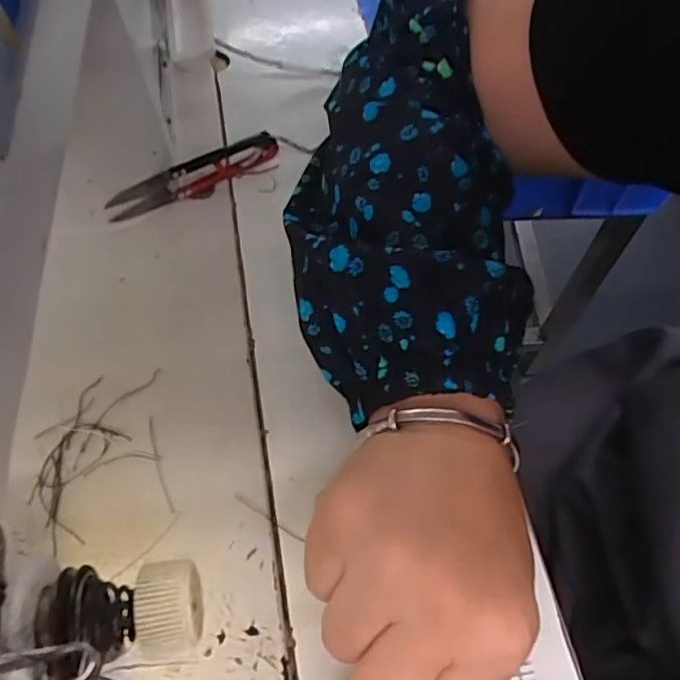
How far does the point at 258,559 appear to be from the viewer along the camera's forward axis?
0.865ft

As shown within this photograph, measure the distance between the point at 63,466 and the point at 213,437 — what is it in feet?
0.224

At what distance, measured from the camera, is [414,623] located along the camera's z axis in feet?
0.606

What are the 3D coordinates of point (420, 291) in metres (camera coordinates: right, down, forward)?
(0.031, -0.019, 0.238)

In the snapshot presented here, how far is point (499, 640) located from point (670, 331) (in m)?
0.376

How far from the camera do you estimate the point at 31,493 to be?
0.274 meters

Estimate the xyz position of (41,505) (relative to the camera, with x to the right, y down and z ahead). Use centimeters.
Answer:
(-13.1, 7.3, 26.9)

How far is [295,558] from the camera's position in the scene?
264 millimetres

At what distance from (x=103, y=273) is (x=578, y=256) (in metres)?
0.752

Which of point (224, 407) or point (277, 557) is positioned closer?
point (277, 557)

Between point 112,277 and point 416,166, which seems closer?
point 416,166

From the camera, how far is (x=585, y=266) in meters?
0.906

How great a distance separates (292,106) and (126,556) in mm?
298

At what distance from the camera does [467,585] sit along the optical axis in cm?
18.4

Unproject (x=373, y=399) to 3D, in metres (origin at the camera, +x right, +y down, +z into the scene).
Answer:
(0.013, 0.024, 0.241)

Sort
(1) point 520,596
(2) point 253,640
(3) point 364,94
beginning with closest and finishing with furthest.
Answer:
1. (1) point 520,596
2. (2) point 253,640
3. (3) point 364,94

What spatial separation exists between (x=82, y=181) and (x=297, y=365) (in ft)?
0.491

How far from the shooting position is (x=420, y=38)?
296mm

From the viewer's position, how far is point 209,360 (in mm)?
311

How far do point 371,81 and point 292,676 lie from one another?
0.274m

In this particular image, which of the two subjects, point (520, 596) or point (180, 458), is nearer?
point (520, 596)

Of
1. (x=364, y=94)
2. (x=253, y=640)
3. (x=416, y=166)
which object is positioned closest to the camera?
(x=253, y=640)

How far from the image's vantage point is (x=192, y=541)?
26.7 centimetres
